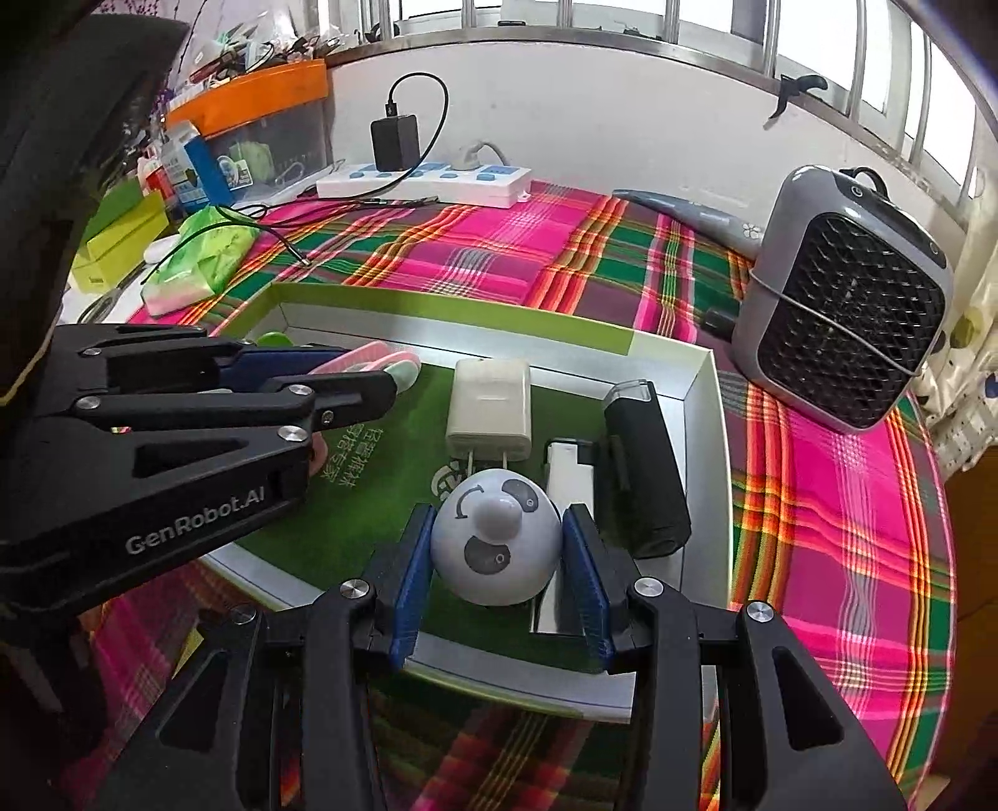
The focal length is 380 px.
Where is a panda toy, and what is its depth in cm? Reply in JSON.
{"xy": [497, 530], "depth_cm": 10.2}
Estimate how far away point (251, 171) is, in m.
0.40
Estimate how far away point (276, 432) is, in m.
0.08
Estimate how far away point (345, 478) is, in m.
0.15
